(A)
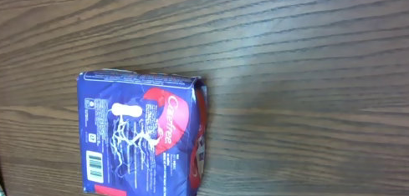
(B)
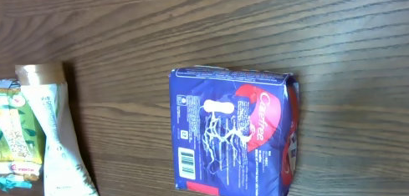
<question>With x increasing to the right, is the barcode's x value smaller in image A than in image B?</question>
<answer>Yes</answer>
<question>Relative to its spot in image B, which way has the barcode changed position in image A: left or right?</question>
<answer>Left</answer>
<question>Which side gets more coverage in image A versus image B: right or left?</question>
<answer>Right</answer>
